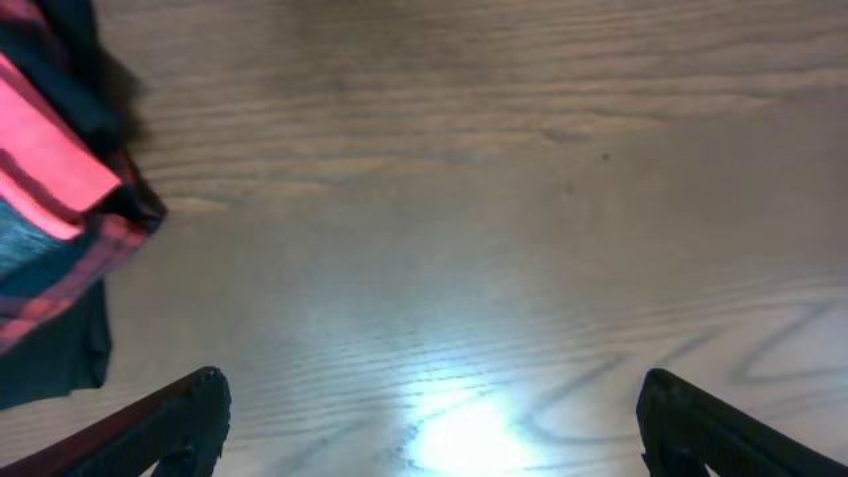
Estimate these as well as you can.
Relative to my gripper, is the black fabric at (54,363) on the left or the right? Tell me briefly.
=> Left.
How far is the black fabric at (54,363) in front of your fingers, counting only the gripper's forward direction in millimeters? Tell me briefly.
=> The black fabric at (54,363): 148 mm.
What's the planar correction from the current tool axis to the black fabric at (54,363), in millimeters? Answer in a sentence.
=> Go 250 mm left and 129 mm down.
